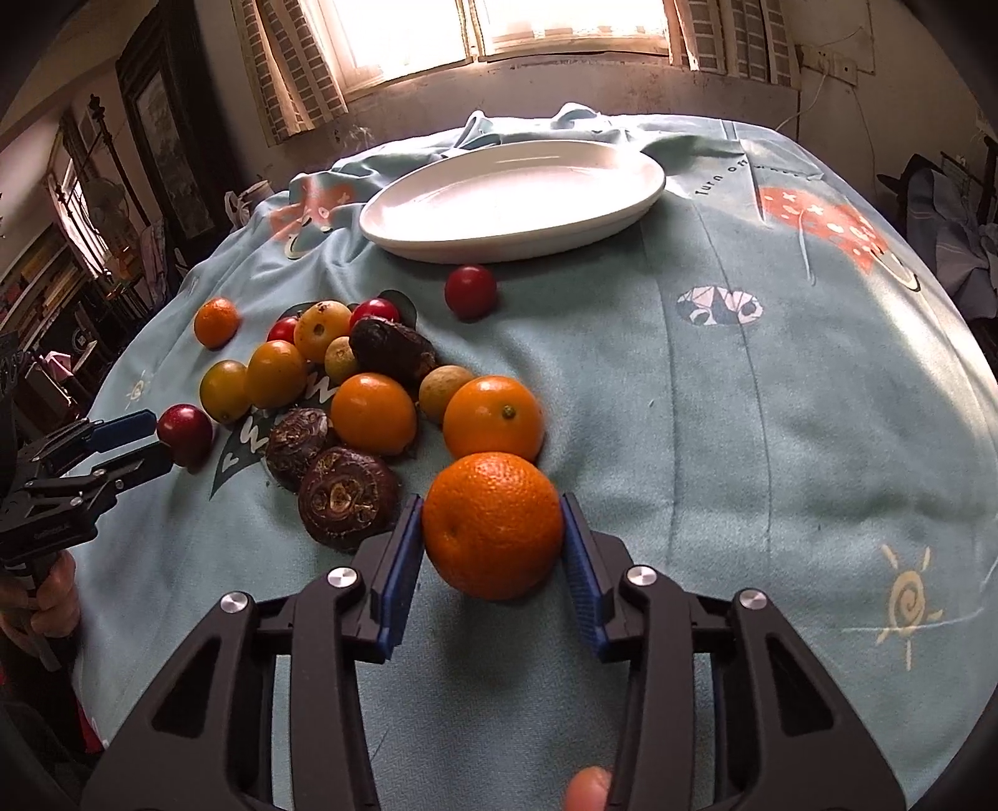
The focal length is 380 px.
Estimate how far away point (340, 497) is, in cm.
13.5
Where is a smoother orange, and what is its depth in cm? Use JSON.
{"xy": [494, 417], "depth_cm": 12.7}
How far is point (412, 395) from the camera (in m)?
0.172
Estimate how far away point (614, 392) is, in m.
0.159
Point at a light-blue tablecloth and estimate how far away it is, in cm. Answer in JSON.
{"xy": [749, 405], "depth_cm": 13.6}
